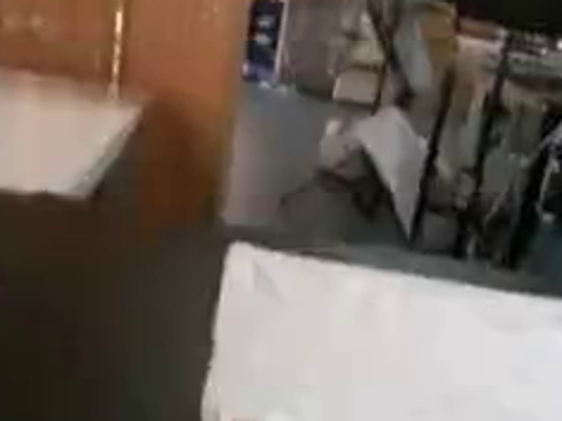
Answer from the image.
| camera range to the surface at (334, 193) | 3.949 m |
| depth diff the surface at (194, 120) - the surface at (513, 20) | -1.237 m |
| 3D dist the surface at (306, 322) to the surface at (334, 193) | 3.441 m |
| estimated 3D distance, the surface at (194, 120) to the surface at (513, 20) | 1.531 m |
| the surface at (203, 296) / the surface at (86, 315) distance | 0.087 m |
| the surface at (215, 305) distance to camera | 0.526 m |
